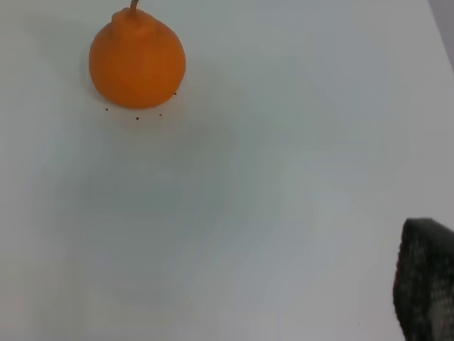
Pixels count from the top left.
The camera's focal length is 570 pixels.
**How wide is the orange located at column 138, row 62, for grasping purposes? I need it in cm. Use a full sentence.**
The true width of the orange located at column 138, row 62 is 8.3 cm.

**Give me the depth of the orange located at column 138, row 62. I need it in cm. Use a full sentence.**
Seen from the camera, the orange located at column 138, row 62 lies at a depth of 46.0 cm.

